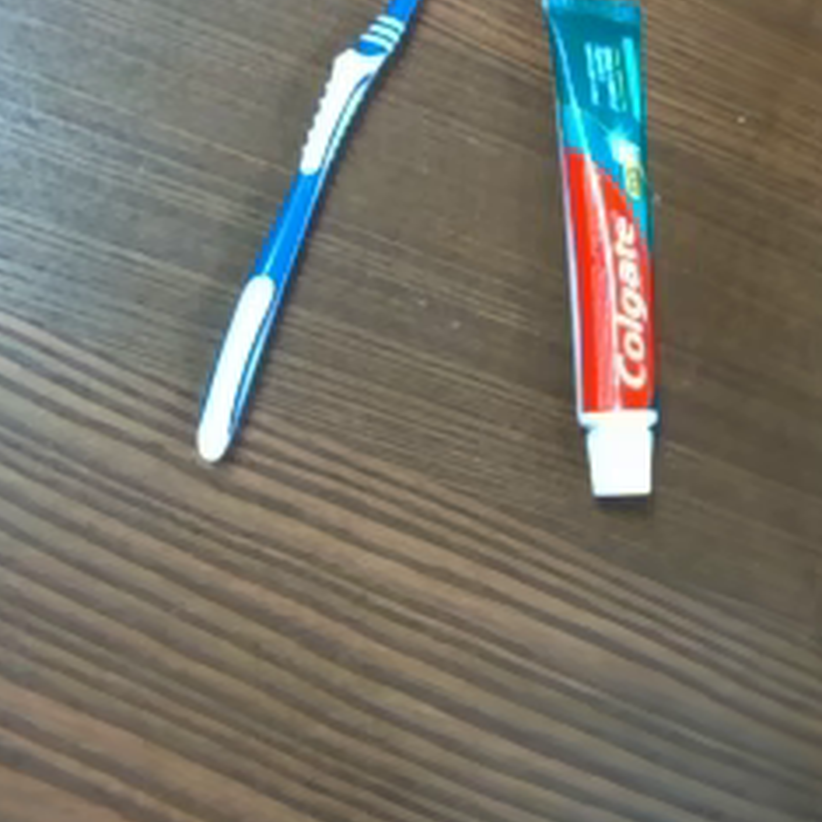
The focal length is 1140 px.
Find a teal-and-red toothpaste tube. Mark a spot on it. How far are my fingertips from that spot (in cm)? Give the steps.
Where the fingertips would meet: at (469, 691), depth ≈ 9.5 cm
Teal-and-red toothpaste tube: at (592, 22), depth ≈ 32.6 cm
Forward = object depth − fingertip depth = 32.6 − 9.5 = 23.1 cm
Right of the fingertips ≈ 3.3 cm
Down from the fingertips ≈ -11.0 cm
Straight-line distance = √(forward² + right² + down²) = √(23.1² + 3.3² + (-11.0)²) = 25.8 cm
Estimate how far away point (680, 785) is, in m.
0.314
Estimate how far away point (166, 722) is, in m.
0.288
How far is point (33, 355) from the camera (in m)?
0.293
